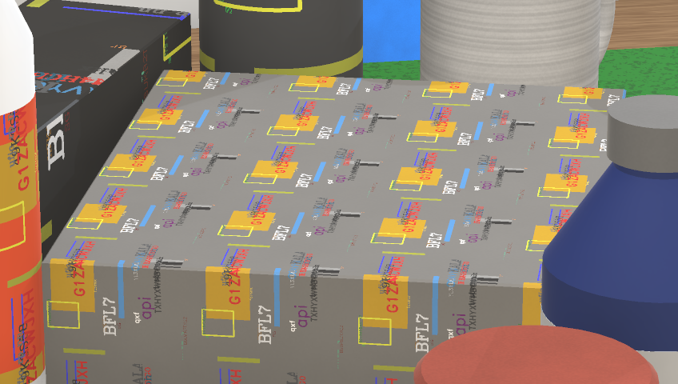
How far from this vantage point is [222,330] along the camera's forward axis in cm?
97.2

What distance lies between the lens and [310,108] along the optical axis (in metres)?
1.120

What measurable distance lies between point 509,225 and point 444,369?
9.00 inches

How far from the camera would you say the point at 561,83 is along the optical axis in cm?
119.8

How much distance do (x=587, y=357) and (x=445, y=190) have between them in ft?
0.836

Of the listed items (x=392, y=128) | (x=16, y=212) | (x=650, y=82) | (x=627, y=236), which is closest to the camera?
(x=627, y=236)

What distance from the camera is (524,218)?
100.9 centimetres

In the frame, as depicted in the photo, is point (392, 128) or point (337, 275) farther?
point (392, 128)

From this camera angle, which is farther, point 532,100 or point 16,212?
point 532,100

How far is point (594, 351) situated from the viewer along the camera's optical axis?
79.0 centimetres

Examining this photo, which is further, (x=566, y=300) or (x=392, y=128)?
(x=392, y=128)

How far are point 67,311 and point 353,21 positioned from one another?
251mm

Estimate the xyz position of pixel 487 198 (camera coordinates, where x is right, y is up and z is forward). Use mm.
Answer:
(52, -2, 1028)

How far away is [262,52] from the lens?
45.98 inches

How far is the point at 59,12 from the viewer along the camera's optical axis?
119.2 centimetres

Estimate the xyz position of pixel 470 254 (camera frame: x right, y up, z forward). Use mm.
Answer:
(44, -21, 977)

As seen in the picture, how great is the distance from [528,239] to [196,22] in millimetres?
2648

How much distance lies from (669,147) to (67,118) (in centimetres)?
32.7

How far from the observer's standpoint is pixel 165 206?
102.0cm

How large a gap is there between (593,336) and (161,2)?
2826mm

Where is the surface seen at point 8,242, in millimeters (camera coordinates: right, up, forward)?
(-107, -16, 954)

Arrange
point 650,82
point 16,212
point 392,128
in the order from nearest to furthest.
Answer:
1. point 16,212
2. point 392,128
3. point 650,82

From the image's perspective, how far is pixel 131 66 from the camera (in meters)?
1.136
